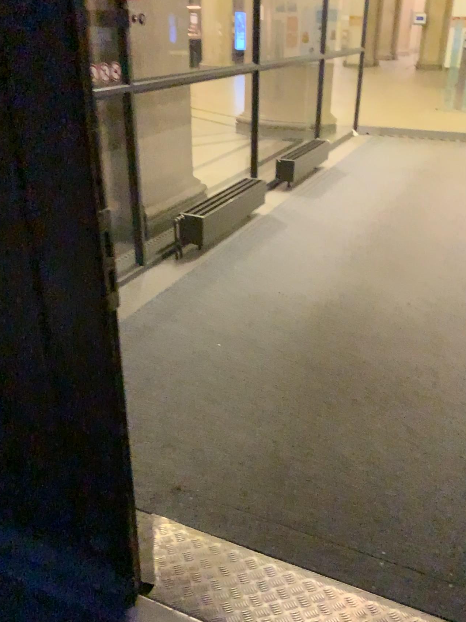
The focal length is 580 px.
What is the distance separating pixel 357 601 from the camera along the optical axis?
1640 mm

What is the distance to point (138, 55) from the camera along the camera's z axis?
13.7 ft

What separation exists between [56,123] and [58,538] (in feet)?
3.74

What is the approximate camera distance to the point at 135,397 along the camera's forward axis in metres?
2.55

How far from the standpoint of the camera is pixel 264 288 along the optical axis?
3584mm

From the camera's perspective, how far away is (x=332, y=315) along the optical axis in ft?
10.7

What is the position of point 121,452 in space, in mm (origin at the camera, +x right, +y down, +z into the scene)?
(-262, 335, 1379)

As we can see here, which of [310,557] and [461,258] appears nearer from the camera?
[310,557]

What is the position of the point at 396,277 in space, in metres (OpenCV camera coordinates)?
(1.05, -0.22, 3.73)

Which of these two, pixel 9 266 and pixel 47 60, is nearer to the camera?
pixel 47 60

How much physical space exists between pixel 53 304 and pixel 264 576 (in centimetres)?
103

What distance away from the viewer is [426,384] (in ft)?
8.68

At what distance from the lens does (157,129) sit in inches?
177

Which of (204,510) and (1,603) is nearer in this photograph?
(1,603)

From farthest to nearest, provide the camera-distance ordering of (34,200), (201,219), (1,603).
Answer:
(201,219), (1,603), (34,200)

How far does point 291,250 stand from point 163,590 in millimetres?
2878

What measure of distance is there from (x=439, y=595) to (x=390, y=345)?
145cm

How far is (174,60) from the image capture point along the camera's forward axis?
4.37 meters

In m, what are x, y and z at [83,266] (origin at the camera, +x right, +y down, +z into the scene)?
(-0.29, -0.09, 1.14)

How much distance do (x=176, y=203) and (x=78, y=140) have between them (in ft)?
11.8

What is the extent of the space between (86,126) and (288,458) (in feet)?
5.04

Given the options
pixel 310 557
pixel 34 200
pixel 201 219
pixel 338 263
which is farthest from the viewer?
pixel 201 219

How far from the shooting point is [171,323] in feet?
10.3
